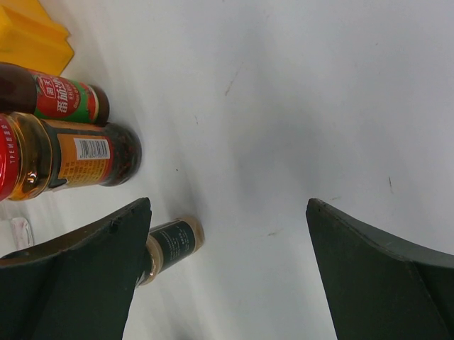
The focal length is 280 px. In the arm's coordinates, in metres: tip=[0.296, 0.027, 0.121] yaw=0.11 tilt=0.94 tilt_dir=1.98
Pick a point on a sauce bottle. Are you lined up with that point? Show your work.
Sauce bottle: at (41, 95)
Going straight down, the gripper lands at: (273, 190)
Offset right in the image ≈ -0.178 m
Offset up in the image ≈ 0.083 m
Image right, in the arm's axes = (cos(yaw), sin(yaw)) = (cos(0.11), sin(0.11)) = (0.994, 0.110)
Image up, in the arm's axes = (-sin(yaw), cos(yaw)) = (-0.110, 0.994)
Move = offset right × image right + offset up × image up = -0.178 × (0.994, 0.110) + 0.083 × (-0.110, 0.994) = (-0.186, 0.063) m
Target = tip + move = (0.296, 0.027) + (-0.186, 0.063) = (0.110, 0.090) m
Length of the move = √((-0.186)² + 0.063²) = 0.196 m
Lined up (within 0.02 m)? 0.196 ≥ 0.02, so no
